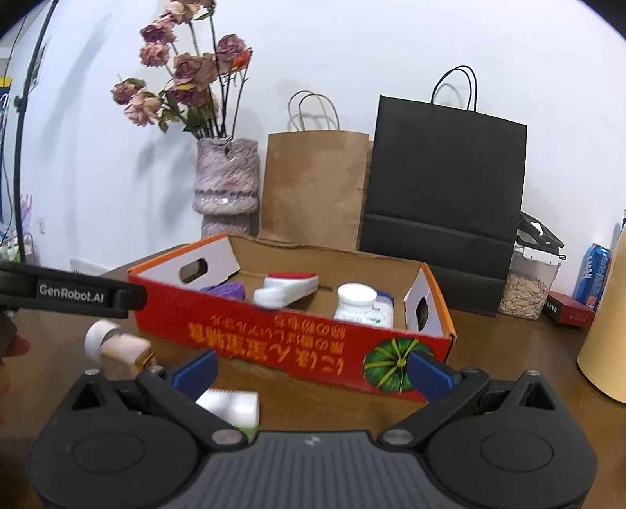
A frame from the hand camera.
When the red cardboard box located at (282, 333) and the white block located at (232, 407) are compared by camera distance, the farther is the red cardboard box.
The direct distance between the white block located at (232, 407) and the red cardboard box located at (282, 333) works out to 79 millimetres.
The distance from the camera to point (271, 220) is 564 millimetres.
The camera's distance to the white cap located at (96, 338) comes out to 201 millimetres.
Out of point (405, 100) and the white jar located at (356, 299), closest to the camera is the white jar located at (356, 299).
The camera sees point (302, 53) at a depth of 479 millimetres.
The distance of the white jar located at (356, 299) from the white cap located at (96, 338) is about 255 millimetres.
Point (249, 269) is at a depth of 491 millimetres.
